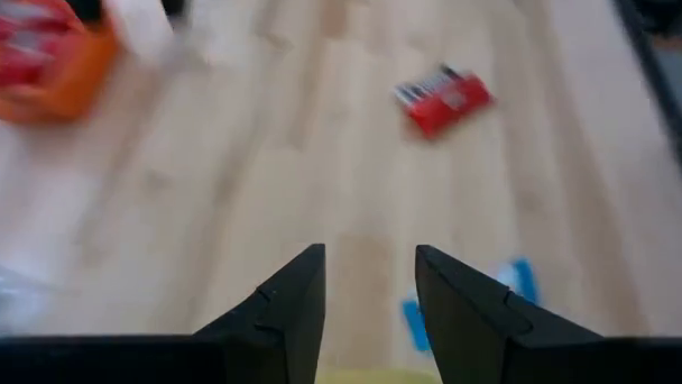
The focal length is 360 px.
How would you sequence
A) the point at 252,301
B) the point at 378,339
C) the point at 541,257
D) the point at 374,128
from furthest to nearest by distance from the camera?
the point at 374,128 → the point at 541,257 → the point at 378,339 → the point at 252,301

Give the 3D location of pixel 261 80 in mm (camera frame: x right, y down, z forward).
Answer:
(-84, -118, 385)

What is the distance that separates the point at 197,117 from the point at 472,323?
1.156 ft

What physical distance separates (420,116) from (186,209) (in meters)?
0.219

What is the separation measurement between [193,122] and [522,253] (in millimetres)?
316

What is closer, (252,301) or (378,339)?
(252,301)

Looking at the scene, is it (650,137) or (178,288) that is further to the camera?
(650,137)

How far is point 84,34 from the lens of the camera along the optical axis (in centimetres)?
35.0

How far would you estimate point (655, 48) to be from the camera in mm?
374

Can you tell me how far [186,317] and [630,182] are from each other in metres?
0.365

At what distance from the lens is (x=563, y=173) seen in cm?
30.5

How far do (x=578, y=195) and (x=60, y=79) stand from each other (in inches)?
17.98

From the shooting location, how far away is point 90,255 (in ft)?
0.952

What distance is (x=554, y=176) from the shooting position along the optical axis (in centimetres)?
30.4

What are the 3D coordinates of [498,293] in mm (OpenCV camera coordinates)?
(32, 21, 74)

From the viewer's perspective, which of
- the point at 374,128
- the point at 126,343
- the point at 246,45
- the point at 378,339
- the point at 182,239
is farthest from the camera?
the point at 246,45

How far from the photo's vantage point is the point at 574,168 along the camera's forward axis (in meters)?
0.307

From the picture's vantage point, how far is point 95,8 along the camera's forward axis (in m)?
0.179

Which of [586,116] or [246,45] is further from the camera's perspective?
[246,45]

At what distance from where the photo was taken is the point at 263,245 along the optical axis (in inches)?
11.28

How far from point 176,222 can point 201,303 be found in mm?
75

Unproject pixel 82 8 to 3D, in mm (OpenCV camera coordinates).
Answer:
(-128, -91, 179)

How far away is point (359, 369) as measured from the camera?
0.777ft
